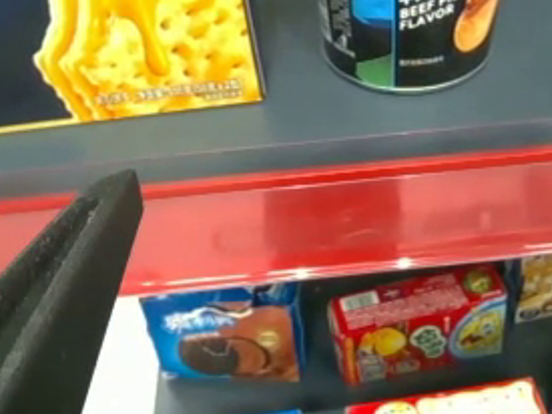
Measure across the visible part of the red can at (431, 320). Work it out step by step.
Physical span ≈ 16.1 cm
Edges: (335, 341), (506, 305)
Span in pixels = sqrt((506 - 335)^2 + (341 - 305)^2) = 175 px
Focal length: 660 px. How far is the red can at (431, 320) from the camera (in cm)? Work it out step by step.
Distance = focal length * physical span / span in pixels = 660 * 16.1 / 175 = 60.7 cm
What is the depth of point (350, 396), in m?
0.64
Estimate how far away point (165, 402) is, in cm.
63.4
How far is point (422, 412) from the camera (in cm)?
53.3
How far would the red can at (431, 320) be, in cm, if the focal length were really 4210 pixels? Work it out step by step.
Distance = focal length * physical span / span in pixels = 4210 * 16.1 / 175 = 387.3 cm
